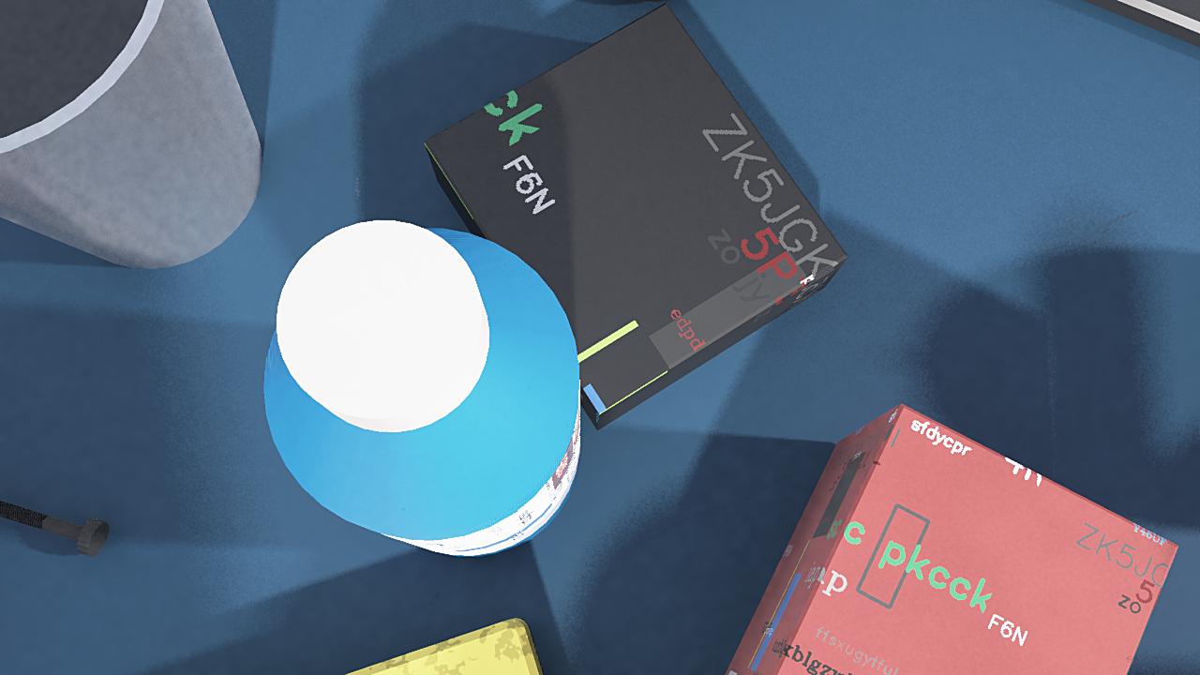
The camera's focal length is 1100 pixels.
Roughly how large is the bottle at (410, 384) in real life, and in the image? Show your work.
True span ≈ 5.8 cm
Edges: (267, 355), (579, 418)
Apparent span = √((579 - 267)² + (418 - 355)²) = 318 px
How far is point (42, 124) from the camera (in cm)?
20.7
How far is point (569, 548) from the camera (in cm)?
29.6
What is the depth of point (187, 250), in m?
0.303
